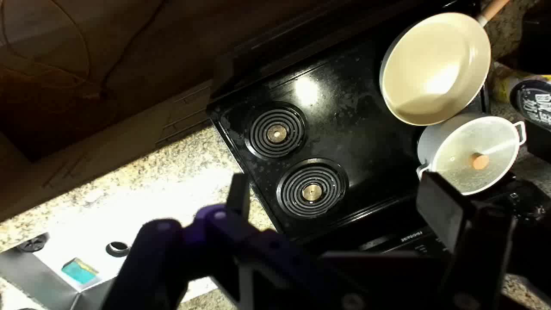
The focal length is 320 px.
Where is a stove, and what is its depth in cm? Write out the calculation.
Pixel: (365, 142)
Opposite edges: (336, 43), (422, 236)
Size in pixels = √((422 - 336)² + (236 - 43)²) = 211 px
Real size ≈ 60.5 cm
Depth = focal length · real size / size in pixels = 320 · 60.5 / 211 = 91.8 cm
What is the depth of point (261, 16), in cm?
150.5
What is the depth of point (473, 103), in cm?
91.4
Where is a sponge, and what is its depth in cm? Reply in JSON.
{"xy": [79, 271], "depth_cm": 125.6}
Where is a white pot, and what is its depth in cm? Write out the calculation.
Pixel: (428, 140)
Opposite edges: (418, 142), (513, 162)
Size in pixels = √((513 - 418)² + (162 - 142)²) = 97 px
Real size ≈ 26.4 cm
Depth = focal length · real size / size in pixels = 320 · 26.4 / 97 = 87.1 cm
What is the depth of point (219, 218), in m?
0.113
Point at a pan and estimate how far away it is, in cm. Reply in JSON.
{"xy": [430, 55], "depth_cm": 83.6}
